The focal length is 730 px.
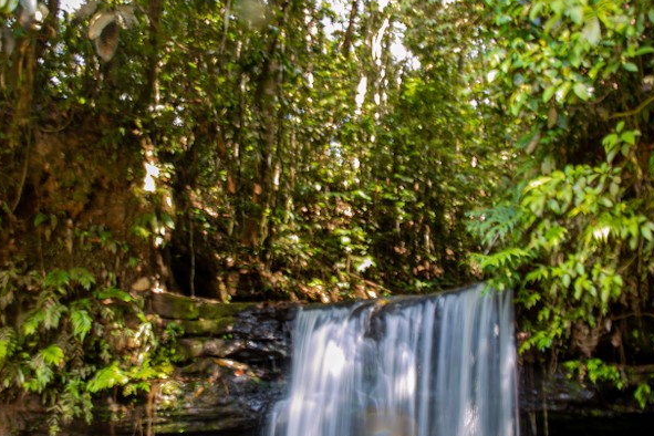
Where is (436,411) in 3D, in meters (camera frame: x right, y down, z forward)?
(1.03, 1.81, 6.80)

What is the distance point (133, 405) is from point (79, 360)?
72cm

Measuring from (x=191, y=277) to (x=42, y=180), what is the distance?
6.66ft

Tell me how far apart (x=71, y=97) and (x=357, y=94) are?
4813mm

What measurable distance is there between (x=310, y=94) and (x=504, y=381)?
5.30 meters

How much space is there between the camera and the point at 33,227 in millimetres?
7940

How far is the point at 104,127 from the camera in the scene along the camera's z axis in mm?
8359

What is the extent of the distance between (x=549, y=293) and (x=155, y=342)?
3.97 metres

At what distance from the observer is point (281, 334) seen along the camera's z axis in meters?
7.77

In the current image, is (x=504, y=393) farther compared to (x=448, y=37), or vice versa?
(x=448, y=37)

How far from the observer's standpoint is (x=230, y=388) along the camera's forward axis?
7372 millimetres

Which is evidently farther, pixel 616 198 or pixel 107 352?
pixel 107 352

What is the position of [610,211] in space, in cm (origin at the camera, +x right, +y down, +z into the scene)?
(219, -5, 559)

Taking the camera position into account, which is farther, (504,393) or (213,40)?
(213,40)

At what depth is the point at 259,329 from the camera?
307 inches

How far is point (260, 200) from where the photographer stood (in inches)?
395

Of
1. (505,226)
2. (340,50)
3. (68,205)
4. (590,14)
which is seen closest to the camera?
(590,14)

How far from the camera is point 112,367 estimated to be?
7.20 meters

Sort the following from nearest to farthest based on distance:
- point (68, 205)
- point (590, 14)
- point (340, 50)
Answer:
point (590, 14) → point (68, 205) → point (340, 50)

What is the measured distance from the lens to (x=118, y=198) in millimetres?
8249

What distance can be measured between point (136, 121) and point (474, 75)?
12.6ft

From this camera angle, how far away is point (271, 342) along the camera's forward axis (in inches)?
304

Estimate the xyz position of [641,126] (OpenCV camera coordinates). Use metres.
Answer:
(2.70, -0.78, 6.22)
